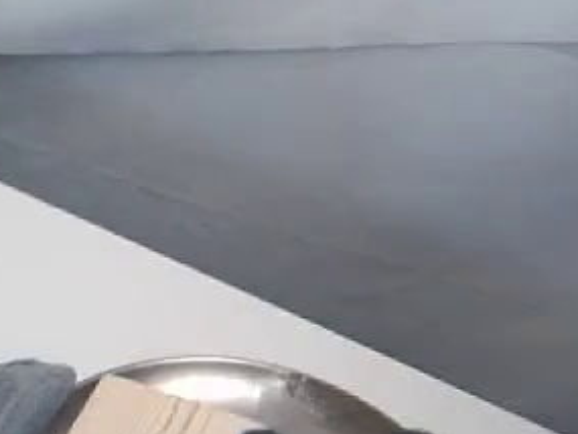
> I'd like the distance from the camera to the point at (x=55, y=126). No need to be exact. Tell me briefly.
Depth: 1060 mm.
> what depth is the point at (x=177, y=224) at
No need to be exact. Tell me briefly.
1066 mm or so.
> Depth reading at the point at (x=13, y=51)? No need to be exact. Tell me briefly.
Roughly 1024 mm from the viewpoint.
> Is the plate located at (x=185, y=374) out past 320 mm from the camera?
yes
